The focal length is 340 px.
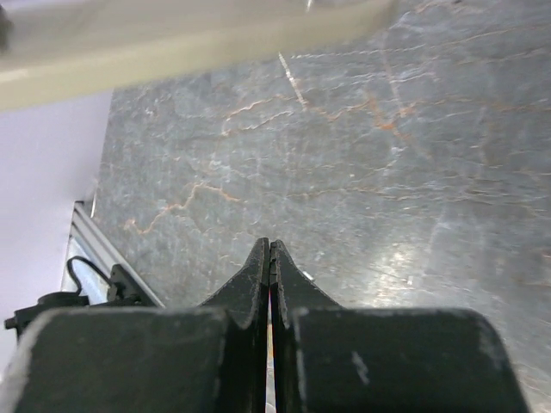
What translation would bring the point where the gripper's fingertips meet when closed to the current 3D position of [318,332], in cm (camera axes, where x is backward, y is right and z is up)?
(11.6, 0.6, 0.5)

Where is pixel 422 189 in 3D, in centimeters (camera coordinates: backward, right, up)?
(-23.4, 10.3, 1.3)

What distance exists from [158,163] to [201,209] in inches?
4.50

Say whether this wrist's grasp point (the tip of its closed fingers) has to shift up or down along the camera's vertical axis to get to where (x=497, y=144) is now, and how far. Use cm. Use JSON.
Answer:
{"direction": "up", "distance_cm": 5.6}

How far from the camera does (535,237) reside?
0.632 ft

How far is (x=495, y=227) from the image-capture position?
0.20m

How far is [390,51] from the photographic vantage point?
24.8 cm

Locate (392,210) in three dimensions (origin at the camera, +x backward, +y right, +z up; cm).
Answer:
(-24.8, 8.7, -0.2)

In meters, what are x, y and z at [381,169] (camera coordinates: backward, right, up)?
(-0.253, 0.081, 0.029)

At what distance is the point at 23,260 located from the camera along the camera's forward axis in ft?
2.10

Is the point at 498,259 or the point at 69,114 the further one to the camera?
the point at 69,114

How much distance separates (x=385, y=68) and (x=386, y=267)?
14.8 cm

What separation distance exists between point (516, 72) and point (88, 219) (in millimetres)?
653

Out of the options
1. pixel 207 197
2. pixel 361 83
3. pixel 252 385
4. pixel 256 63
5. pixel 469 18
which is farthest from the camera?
pixel 207 197

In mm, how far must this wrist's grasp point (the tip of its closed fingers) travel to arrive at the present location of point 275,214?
172

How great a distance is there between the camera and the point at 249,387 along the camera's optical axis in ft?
0.19

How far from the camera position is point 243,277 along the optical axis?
0.332 feet

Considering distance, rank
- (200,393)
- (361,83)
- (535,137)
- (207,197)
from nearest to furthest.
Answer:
(200,393) < (535,137) < (361,83) < (207,197)

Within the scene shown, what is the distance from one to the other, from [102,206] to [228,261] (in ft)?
1.09

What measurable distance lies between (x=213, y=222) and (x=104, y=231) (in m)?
0.29

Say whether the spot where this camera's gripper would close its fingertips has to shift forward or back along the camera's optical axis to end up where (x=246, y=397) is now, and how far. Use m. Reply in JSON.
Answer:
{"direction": "back", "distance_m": 0.091}

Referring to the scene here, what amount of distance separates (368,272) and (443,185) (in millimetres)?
85

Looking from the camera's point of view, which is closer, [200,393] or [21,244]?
[200,393]

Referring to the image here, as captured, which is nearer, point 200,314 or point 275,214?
point 200,314

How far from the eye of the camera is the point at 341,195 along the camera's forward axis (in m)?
0.28

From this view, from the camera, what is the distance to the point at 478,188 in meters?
0.21

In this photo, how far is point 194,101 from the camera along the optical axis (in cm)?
40.7
